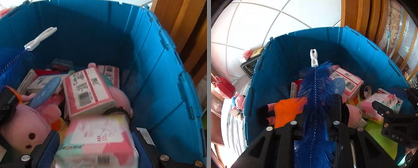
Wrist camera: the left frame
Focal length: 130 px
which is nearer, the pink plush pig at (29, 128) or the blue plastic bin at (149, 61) the pink plush pig
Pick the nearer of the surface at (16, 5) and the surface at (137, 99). the surface at (137, 99)
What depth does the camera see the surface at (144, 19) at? 303 millimeters
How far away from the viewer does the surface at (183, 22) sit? 434 millimeters
